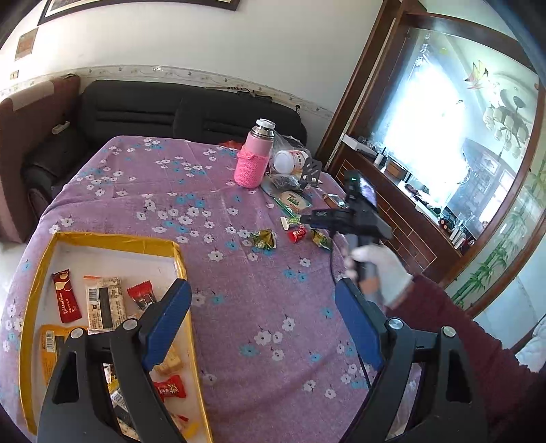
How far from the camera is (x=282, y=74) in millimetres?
1442

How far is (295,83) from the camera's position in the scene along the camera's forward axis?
1517 mm

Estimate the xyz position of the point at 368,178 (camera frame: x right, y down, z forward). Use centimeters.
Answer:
(68.0, -29.3, 121.1)

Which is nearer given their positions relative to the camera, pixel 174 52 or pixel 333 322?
pixel 333 322

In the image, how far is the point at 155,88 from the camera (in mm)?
1123

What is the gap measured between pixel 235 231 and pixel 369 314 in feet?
1.170

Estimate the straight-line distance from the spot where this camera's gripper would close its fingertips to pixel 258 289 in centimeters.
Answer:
22.0

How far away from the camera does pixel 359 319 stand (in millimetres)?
80

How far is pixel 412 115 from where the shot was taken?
43.89 inches

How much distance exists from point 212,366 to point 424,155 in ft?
5.267

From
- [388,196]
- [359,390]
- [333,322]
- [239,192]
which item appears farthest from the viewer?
[388,196]

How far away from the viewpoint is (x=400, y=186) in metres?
1.061

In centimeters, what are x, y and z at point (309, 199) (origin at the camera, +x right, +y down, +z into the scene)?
(14.5, -7.3, 63.4)

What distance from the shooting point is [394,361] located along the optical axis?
49mm

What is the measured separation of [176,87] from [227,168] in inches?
44.40

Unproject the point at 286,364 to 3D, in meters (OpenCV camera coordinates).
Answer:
(0.034, 0.199, 0.247)

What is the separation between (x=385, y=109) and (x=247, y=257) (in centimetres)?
166.4

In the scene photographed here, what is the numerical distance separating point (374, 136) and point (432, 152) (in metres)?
0.529

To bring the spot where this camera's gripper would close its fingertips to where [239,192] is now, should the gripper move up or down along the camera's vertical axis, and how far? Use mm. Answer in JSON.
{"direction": "up", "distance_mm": 113}

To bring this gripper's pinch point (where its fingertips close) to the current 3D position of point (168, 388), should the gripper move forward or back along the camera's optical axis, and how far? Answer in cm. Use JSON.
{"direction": "forward", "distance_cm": 3.0}

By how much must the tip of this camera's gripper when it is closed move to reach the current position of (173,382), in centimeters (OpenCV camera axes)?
(-10.1, 14.5, 3.9)

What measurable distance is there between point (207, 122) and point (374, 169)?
1166 millimetres

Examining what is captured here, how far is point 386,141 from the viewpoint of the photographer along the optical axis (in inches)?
54.33

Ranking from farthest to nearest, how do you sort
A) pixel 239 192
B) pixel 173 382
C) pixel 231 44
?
pixel 231 44 → pixel 239 192 → pixel 173 382

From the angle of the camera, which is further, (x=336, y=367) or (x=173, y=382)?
(x=336, y=367)

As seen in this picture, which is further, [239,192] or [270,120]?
[270,120]

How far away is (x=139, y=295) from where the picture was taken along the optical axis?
0.234 metres
